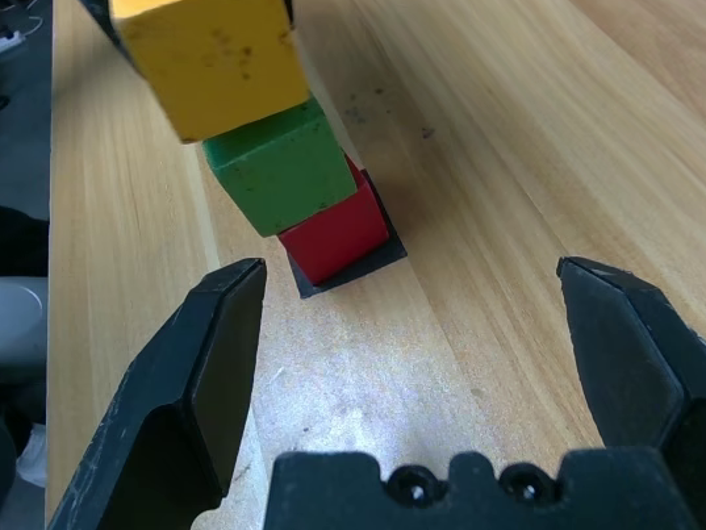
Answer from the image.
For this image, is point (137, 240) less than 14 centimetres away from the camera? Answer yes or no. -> No.
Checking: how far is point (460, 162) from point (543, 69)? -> 7.1 centimetres.
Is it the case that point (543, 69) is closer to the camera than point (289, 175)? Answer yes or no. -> No.
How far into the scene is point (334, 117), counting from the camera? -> 27.9 centimetres.
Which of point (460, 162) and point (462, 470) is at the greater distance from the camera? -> Point (460, 162).
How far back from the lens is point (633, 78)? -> 24.0 centimetres.
